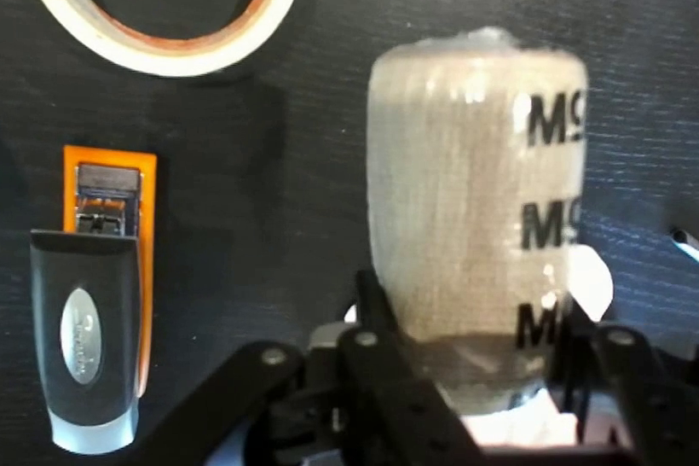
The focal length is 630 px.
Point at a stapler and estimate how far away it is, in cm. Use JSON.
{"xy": [91, 259], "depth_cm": 19.3}
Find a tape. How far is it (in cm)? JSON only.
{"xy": [163, 56], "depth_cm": 22.5}
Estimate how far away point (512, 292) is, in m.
0.141
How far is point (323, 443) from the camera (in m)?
0.121
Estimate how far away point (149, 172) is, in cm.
25.4
